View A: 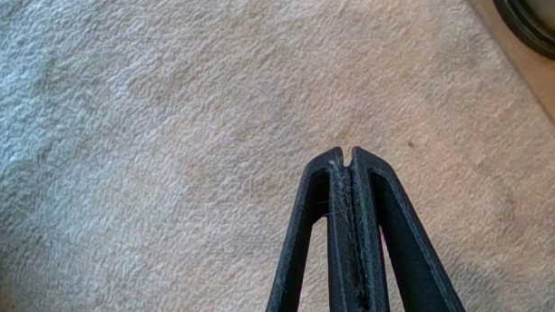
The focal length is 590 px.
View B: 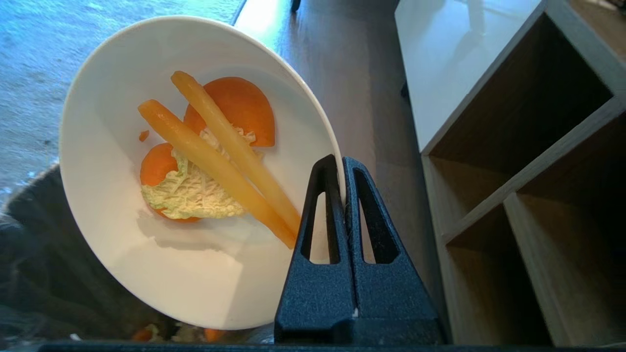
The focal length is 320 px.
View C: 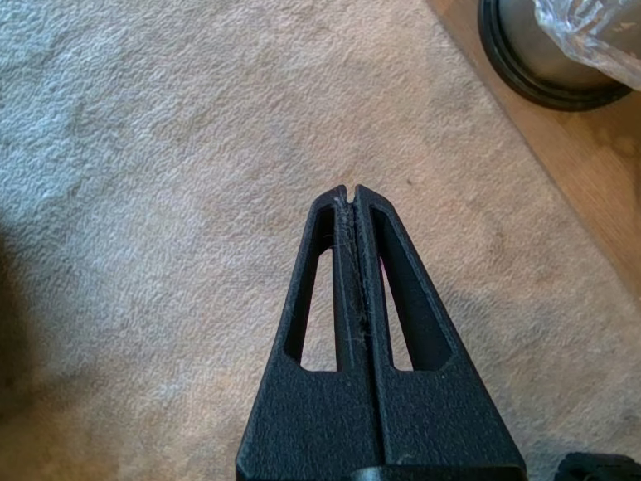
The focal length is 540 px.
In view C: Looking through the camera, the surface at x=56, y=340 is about 25 in away.
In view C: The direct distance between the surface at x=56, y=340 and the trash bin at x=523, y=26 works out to 26 in.
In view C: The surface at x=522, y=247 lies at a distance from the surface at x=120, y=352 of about 20 in.
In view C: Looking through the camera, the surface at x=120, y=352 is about 25 in away.
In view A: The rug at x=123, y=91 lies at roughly 26 in from the camera.
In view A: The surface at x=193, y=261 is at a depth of 25 in.
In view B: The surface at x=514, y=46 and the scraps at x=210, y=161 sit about 18 in from each other.
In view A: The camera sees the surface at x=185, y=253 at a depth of 25 in.
